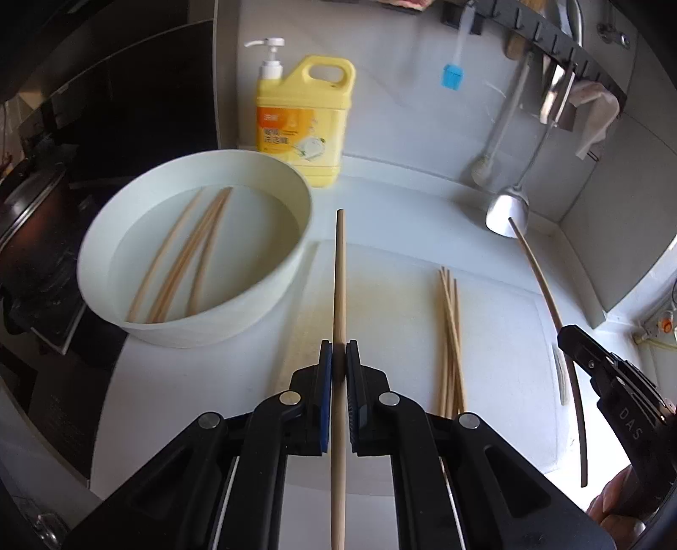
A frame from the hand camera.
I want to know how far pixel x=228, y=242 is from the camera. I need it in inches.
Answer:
11.1
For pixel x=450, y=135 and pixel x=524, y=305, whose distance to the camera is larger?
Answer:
pixel x=450, y=135
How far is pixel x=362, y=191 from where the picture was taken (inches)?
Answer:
16.7
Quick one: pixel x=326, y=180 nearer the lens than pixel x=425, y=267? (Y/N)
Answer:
N
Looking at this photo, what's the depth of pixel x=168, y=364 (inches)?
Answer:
8.3
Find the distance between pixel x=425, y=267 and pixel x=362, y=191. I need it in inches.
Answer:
7.3
